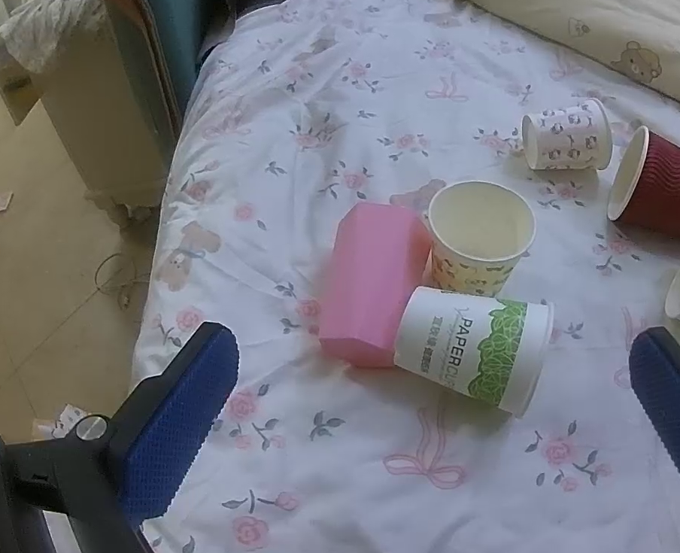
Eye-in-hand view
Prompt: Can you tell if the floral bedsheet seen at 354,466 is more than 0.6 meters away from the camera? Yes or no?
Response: No

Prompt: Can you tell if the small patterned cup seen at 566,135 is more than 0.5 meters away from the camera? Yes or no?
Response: No

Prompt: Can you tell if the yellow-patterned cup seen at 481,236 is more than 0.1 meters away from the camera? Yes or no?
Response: Yes

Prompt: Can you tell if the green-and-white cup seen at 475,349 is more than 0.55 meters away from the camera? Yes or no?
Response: No

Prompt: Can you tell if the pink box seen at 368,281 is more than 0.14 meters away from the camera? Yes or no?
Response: Yes

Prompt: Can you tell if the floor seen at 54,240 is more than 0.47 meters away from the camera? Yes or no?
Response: Yes

